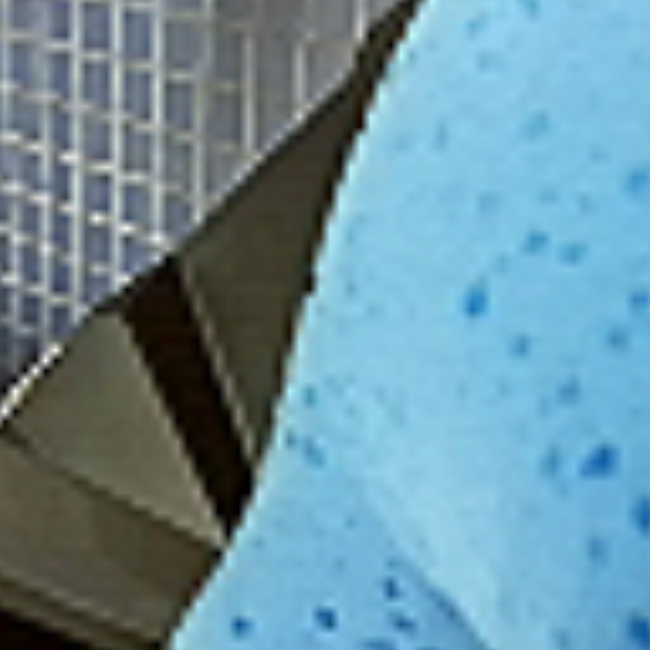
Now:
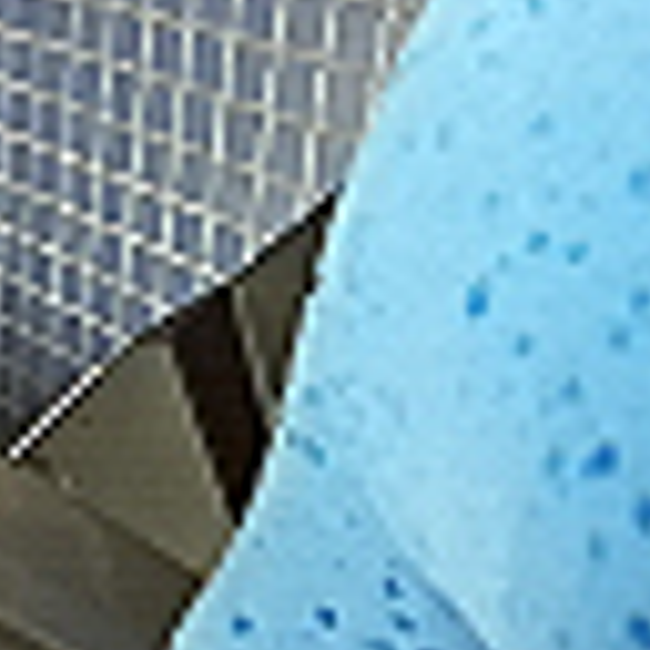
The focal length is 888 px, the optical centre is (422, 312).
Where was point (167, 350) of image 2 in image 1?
[123, 321]
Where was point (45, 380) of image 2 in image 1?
[11, 359]
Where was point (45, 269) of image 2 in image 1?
[2, 251]
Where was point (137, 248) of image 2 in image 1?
[88, 223]
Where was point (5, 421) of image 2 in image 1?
out of view
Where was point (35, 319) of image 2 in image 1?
out of view
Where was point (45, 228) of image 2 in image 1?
out of view
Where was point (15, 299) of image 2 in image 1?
out of view
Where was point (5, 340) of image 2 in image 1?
out of view
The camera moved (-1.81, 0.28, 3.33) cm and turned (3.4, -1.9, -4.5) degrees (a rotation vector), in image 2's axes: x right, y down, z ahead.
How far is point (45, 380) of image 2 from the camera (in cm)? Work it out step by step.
Same point in image 1: (11, 359)
Lens distortion: small
Without the rotation = (11, 359) rotated by (-3.4, 1.9, 4.5) degrees = (40, 380)
Shift in x = 40 - 45 = -5 px, too small to triangulate
Depth by eye ≈ 98.9 cm
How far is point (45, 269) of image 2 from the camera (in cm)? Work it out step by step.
Same point in image 1: (2, 251)
Lens distortion: small
Without the rotation = (2, 251) rotated by (-3.4, 1.9, 4.5) degrees = (43, 273)
Shift in y = 273 - 269 = 4 px, too small to triangulate
Depth by eye ≈ 95.4 cm
